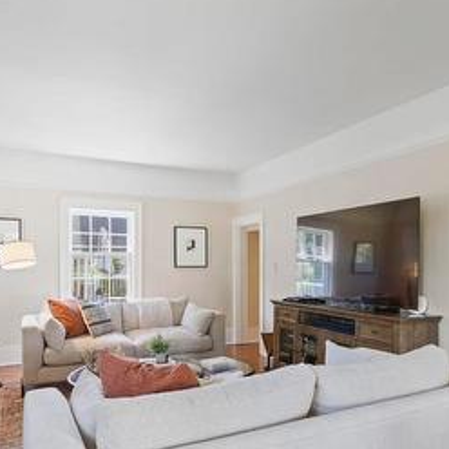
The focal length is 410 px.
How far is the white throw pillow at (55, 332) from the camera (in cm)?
396.9
